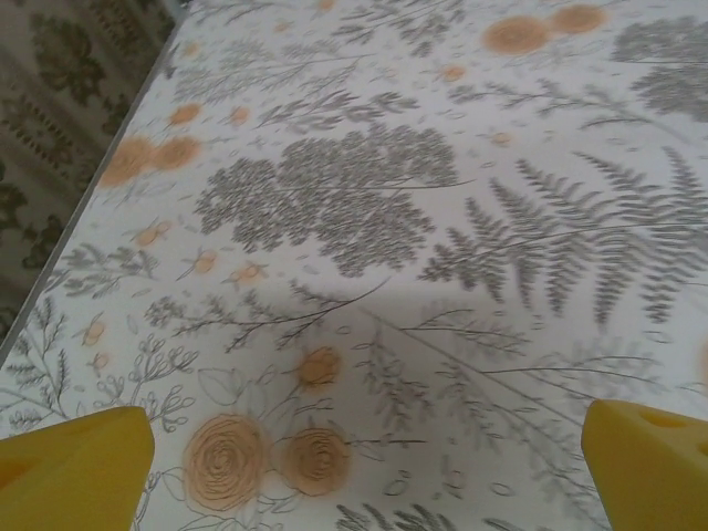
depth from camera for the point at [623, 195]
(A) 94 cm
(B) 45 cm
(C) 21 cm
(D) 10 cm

C

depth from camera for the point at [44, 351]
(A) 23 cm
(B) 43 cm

A

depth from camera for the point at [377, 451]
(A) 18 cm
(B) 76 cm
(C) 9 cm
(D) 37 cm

A

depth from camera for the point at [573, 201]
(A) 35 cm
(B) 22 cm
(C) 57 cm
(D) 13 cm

B

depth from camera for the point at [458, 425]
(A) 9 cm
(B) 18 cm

B

